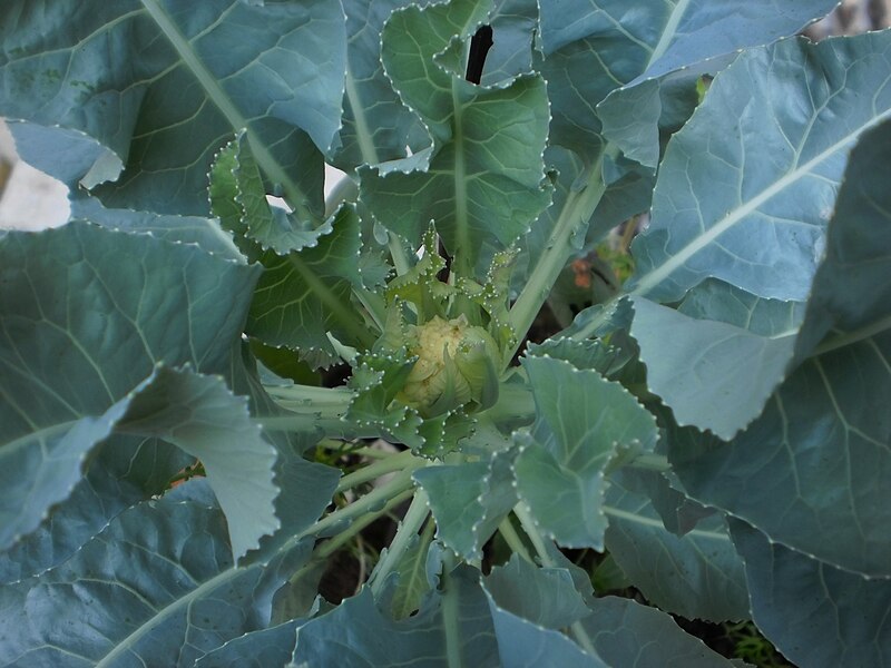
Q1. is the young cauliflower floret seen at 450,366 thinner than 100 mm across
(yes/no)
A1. Yes.

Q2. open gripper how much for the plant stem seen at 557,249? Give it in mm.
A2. About 16 mm.

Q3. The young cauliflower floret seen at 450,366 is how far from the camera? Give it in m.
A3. That's 0.64 m.

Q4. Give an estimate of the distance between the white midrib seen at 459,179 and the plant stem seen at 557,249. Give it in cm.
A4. Around 8 cm, point to point.

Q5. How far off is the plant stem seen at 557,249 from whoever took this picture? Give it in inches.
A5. The camera is 29 in from the plant stem seen at 557,249.

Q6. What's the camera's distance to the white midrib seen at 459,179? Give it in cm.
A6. Looks like 68 cm.

